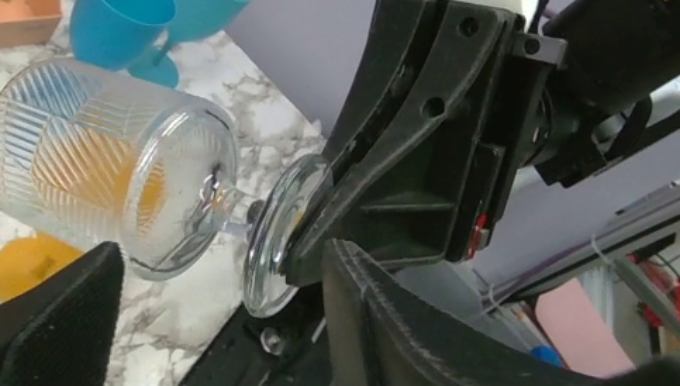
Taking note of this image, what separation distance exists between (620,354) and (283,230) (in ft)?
3.521

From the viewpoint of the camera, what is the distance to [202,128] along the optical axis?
201 mm

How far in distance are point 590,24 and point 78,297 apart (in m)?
0.264

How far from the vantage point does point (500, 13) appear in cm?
22.7

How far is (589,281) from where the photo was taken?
4.064 feet

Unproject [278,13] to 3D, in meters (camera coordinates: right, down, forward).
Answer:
(-0.091, -0.260, 0.873)

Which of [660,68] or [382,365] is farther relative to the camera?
[660,68]

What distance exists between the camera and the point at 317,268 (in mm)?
213

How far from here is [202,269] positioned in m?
0.624

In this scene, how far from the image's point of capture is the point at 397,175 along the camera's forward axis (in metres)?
0.236

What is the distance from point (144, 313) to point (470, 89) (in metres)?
0.418

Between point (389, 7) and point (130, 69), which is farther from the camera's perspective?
point (130, 69)

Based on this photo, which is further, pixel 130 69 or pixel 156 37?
pixel 130 69

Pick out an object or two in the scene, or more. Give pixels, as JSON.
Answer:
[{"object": "wine glass", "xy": [106, 161]}]

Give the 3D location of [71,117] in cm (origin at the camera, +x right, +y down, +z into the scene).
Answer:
(-8.9, -2.5, 19.2)

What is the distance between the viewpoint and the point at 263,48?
909 millimetres

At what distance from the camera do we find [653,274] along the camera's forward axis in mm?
1357

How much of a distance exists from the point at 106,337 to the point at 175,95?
0.102 meters
